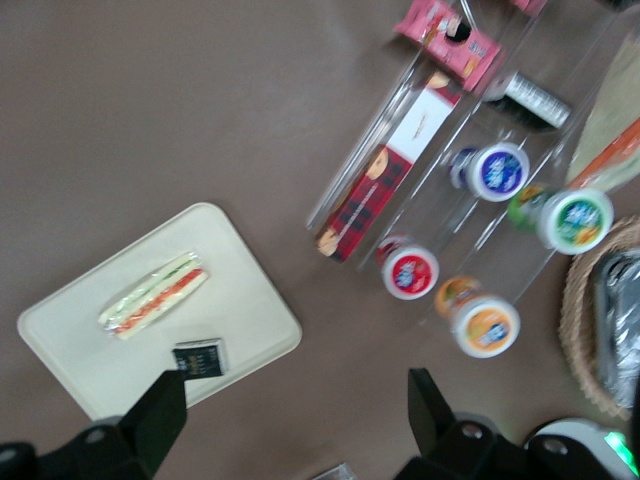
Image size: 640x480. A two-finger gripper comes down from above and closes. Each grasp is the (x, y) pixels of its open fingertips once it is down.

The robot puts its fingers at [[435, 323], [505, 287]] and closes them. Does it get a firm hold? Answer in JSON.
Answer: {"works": true}

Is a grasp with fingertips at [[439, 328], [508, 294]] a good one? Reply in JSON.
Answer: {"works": true}

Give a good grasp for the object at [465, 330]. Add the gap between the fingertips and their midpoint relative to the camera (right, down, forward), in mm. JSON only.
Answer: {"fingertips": [[445, 342], [508, 290]], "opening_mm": 80, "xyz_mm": [150, 76, 380]}

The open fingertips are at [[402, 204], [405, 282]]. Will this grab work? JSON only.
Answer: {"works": false, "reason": "finger_hits_object"}

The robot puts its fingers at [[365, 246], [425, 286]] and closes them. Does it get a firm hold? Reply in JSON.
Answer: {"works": false, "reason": "blocked"}

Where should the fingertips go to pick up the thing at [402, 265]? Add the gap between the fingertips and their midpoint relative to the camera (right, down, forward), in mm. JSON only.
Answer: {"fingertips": [[376, 285], [435, 245]], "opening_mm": 79, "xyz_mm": [91, 28, 431]}

